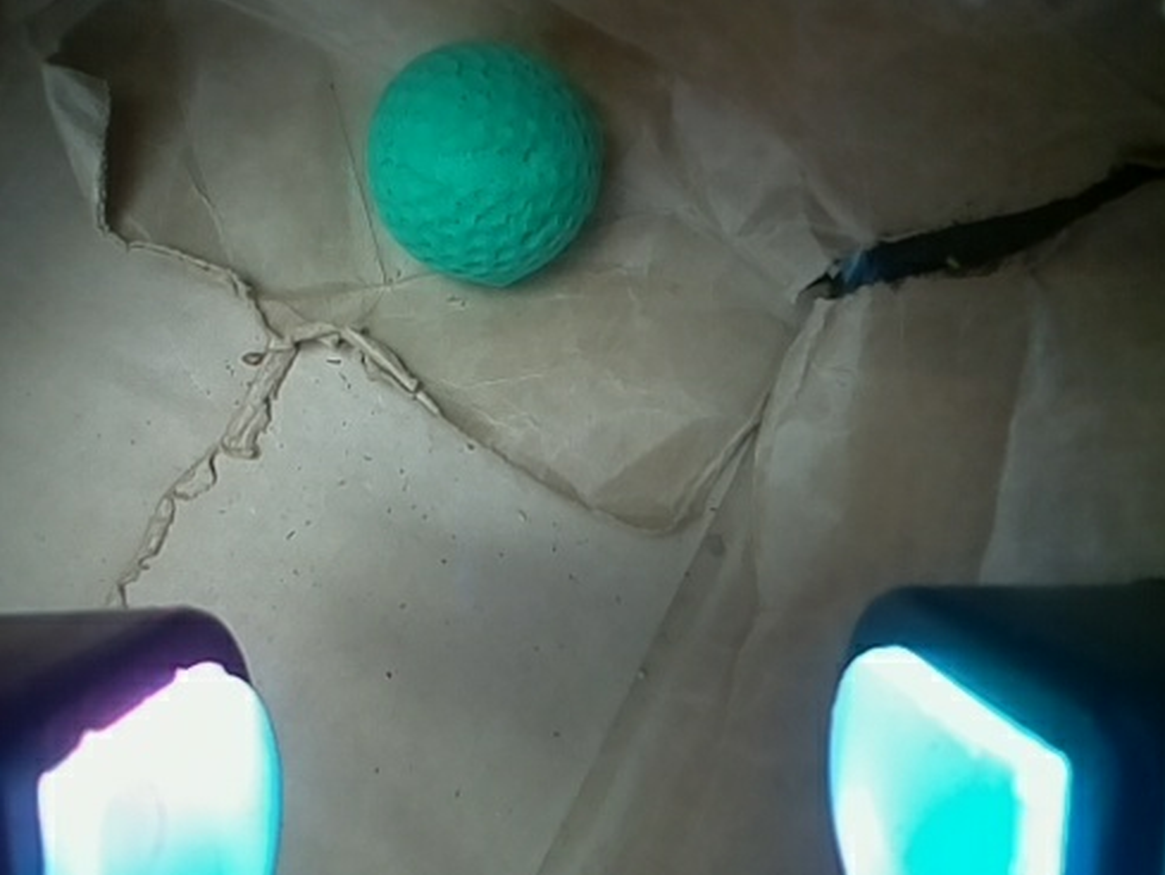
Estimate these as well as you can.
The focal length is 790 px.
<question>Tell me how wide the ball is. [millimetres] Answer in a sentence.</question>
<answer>The estimated width of the ball is 39 mm.</answer>
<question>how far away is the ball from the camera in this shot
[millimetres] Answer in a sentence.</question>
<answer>The distance between the lens and the ball is 121 mm.</answer>
